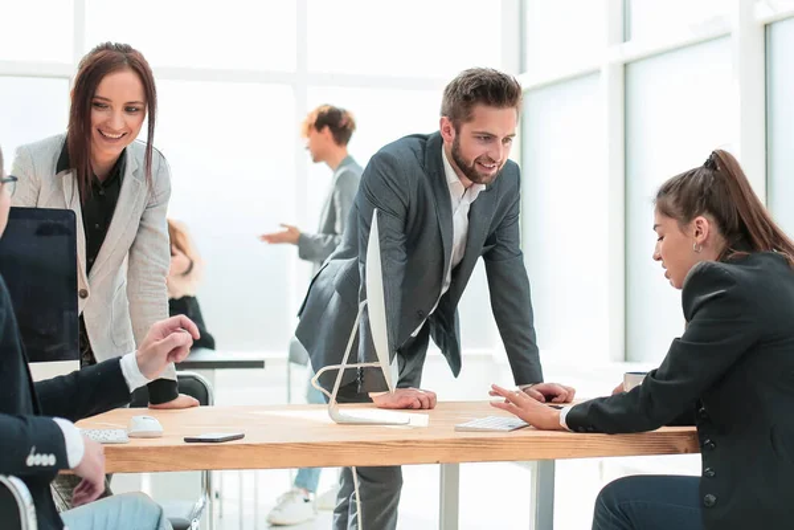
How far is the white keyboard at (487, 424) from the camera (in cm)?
239.5
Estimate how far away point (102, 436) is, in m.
2.139
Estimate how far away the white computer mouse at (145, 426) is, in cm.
220.1
